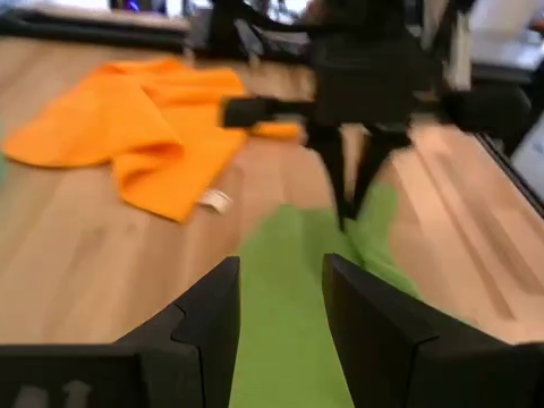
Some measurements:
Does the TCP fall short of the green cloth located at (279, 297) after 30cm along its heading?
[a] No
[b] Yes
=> a
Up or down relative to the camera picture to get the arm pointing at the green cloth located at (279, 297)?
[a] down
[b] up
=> a
